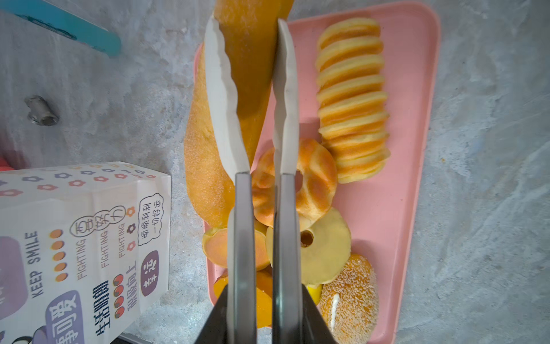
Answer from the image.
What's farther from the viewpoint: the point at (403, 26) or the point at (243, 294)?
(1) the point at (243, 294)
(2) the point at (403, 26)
(2)
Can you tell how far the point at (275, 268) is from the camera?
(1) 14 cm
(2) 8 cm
(2)
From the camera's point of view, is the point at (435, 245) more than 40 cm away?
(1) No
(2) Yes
(1)
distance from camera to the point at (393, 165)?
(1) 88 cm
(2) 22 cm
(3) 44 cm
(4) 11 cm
(2)
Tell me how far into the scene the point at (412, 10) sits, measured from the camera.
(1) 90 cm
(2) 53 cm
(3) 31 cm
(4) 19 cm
(4)
